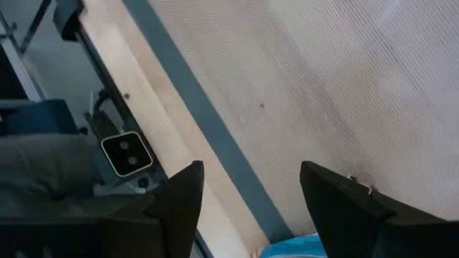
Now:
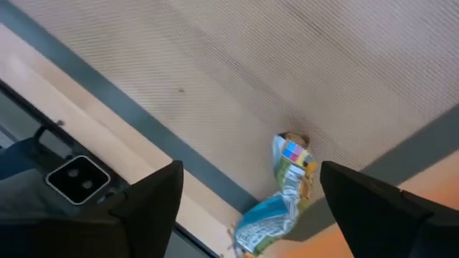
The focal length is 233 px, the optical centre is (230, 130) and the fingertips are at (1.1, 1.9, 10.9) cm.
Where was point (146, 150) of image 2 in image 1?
[199, 147]
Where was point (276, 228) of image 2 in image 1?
out of view
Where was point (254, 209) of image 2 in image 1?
[287, 242]
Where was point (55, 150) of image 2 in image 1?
[112, 119]
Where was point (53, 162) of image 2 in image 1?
[108, 129]
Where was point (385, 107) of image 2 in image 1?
out of view
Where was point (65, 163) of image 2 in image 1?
[120, 134]
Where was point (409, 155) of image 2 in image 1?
out of view
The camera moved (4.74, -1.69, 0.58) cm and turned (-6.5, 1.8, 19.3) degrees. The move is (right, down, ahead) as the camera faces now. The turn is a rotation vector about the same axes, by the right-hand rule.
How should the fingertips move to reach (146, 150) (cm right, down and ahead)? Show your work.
Same point in image 1: (199, 147)
Lens distortion: small
With the camera's turn undone = (199, 147) rotated by (6.5, -1.8, -19.3) degrees = (195, 132)
Shift in x = 195 - 146 = 49 px
Pixels from centre = 195 - 230 = -35 px
Depth = (focal length · move right - pixels from centre · move ahead) / shift = (233 · 4.74 - (-35) · 0.58) / 49 = (1104.42 - (-20.3)) / 49 = 1124.72 / 49 = 23.0 cm
Right of the camera = (x - centre x) · depth / focal length = (146 - 230) · 23.0 / 233 = -8.3 cm
Down from the camera = (y - centre y) · depth / focal length = (150 - 130) · 23.0 / 233 = 2.0 cm
Offset = (right, down, depth) - fingertips = (-8.3, 2.0, 23.0) - (1.1, 1.9, 10.9) = (-9.4, 0.1, 12.1) cm
Would closing now pinch that exact spot? no
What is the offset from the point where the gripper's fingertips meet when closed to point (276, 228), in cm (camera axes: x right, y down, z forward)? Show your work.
Same point in image 1: out of view, so can't triangulate
Depth by eye ≈ 17.6 cm
Right of the camera = (x - centre x) · depth / focal length = (276 - 230) · 17.6 / 233 = 3.5 cm
Down from the camera = (y - centre y) · depth / focal length = (228 - 130) · 17.6 / 233 = 7.4 cm
Offset = (right, down, depth) - fingertips = (3.5, 7.4, 17.6) - (1.1, 1.9, 10.9) = (2.4, 5.5, 6.7) cm
Would closing now pinch that exact spot? no
